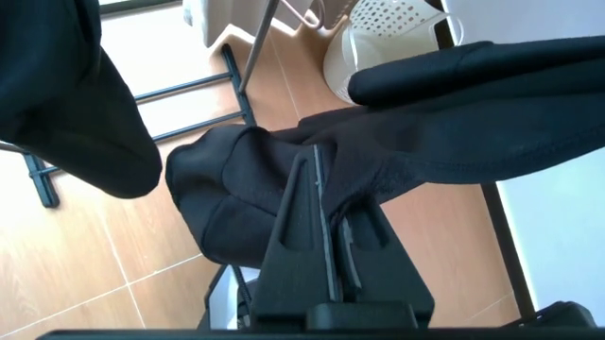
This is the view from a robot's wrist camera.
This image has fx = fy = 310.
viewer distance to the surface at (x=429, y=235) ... 1.40 metres
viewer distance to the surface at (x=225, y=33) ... 1.19 metres
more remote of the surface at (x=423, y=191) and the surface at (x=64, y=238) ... the surface at (x=423, y=191)
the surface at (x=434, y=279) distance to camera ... 1.40 metres
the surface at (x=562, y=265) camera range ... 1.25 metres
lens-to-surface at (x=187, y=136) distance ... 1.14 metres
